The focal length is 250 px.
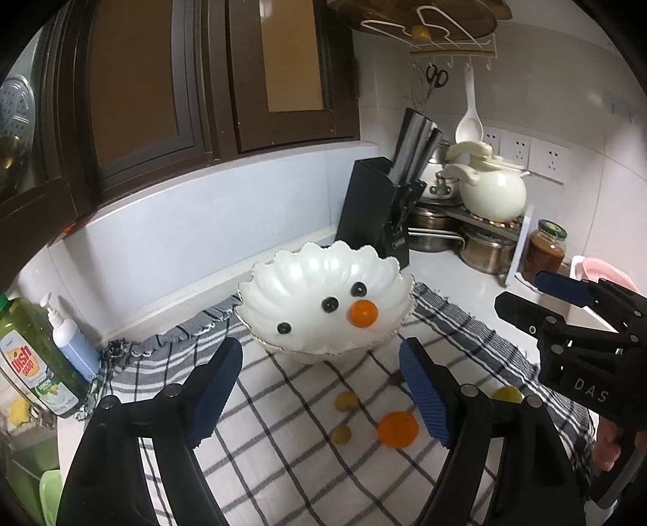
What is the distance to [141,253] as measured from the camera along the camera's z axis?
35.1 centimetres

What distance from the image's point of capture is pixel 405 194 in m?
0.39

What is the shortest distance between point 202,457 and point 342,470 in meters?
0.17

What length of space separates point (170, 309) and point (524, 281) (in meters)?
0.78

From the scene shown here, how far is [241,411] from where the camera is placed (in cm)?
28.4

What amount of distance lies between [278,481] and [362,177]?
1.610ft

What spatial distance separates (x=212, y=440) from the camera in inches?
9.64

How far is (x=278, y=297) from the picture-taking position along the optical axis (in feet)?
1.51

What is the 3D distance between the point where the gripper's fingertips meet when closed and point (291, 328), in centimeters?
27.3

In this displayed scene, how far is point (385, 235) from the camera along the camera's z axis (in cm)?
46.2

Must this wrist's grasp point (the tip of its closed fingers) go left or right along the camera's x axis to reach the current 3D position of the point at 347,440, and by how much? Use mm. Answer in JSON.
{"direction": "right", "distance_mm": 32}

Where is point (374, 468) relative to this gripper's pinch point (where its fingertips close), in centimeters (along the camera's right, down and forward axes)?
(6.0, 18.0, 8.1)

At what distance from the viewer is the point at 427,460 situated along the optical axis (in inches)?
8.17

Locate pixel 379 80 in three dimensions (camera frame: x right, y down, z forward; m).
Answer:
(0.156, -0.516, 0.497)

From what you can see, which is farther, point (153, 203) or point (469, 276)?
point (469, 276)

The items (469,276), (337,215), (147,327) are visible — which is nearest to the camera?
(147,327)

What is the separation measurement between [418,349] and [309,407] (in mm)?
239

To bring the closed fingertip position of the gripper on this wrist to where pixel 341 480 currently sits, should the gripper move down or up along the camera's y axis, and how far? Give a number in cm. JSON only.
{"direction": "down", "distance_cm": 18.9}

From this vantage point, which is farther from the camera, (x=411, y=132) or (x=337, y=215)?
(x=337, y=215)

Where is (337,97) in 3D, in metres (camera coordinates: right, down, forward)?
(0.045, -0.464, 0.530)

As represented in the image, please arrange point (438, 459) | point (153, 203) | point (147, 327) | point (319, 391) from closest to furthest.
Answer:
point (438, 459)
point (319, 391)
point (153, 203)
point (147, 327)

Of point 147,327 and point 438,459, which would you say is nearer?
point 438,459

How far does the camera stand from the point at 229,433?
0.835 ft

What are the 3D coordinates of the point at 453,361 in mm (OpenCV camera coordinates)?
(200, 129, 321)

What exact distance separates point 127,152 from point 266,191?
0.34 m

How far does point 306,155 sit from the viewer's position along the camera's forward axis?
48.5 centimetres

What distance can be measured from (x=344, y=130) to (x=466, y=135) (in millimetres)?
319
